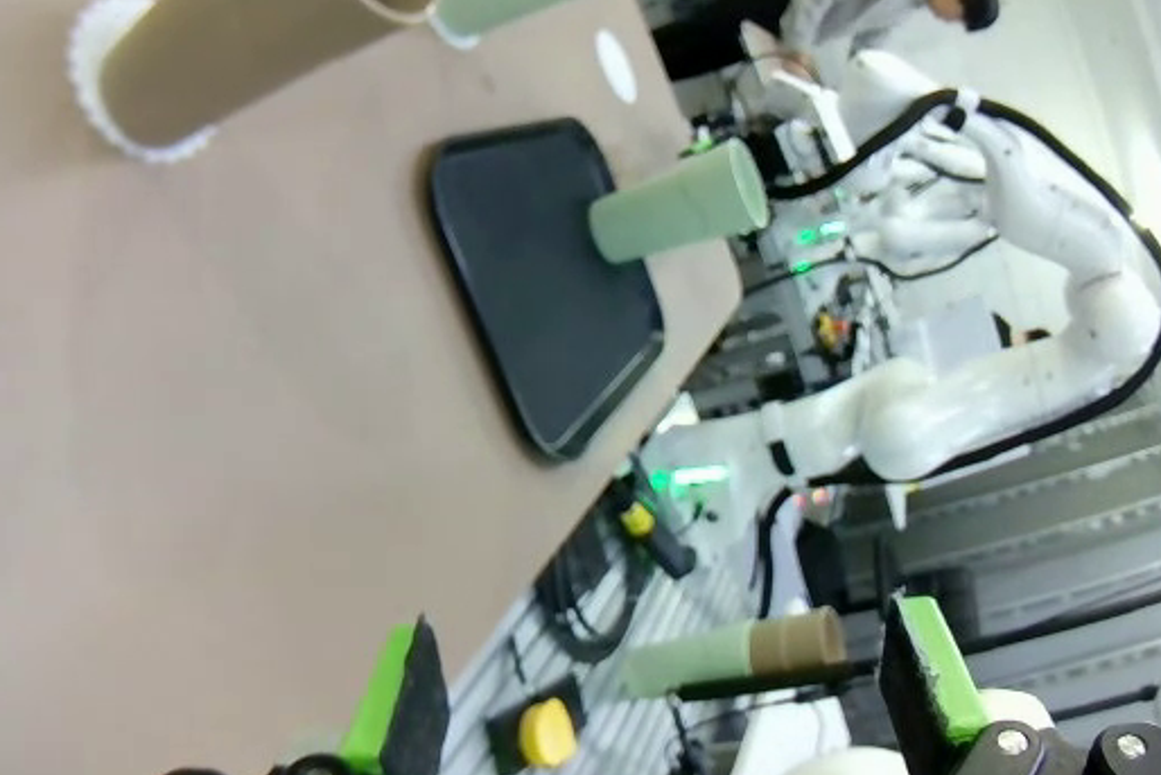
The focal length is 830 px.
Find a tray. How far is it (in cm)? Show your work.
Location: (540, 281)
Opposite edges: (495, 131), (605, 416)
Size in pixels = √((605 - 495)² + (416 - 131)²) = 305 px
True size ≈ 26.0 cm
Depth = focal length · true size / size in pixels = 830 · 26.0 / 305 = 70.8 cm
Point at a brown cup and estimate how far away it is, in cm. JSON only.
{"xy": [267, 7], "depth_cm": 28.5}
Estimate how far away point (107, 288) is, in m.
0.324
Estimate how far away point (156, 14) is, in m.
0.306
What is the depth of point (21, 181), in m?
0.290
